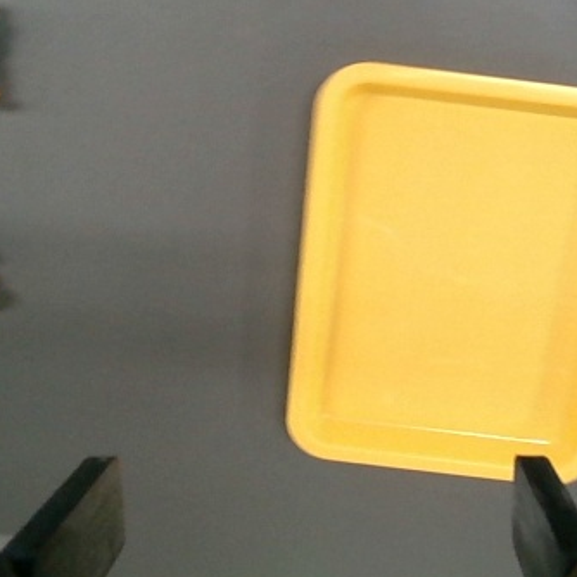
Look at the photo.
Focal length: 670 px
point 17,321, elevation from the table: 0.0 cm.
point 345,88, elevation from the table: 3.3 cm.
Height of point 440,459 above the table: 2.3 cm.
